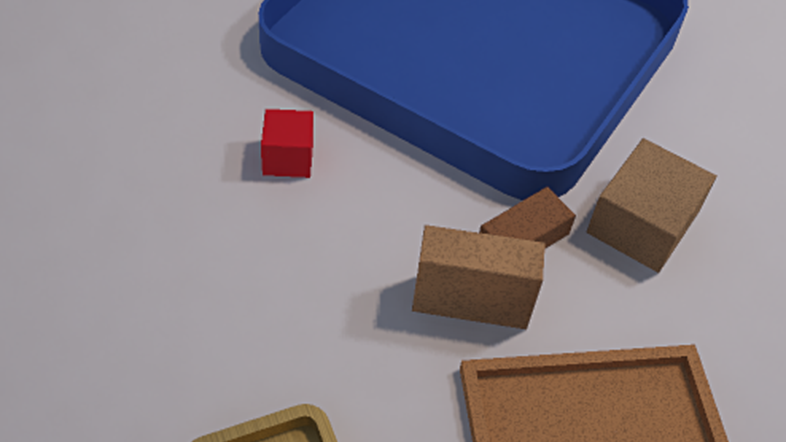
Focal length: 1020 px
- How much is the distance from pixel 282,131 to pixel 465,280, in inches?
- About 7 in.
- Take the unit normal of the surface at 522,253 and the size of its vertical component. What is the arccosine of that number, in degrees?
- About 0 deg.
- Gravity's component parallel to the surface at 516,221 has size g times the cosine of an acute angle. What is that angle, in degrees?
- About 90 deg.
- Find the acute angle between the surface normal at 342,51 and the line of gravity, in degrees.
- About 0 deg.
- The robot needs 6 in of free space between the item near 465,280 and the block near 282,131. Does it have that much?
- No.
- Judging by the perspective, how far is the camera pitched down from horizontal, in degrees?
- About 54 deg.
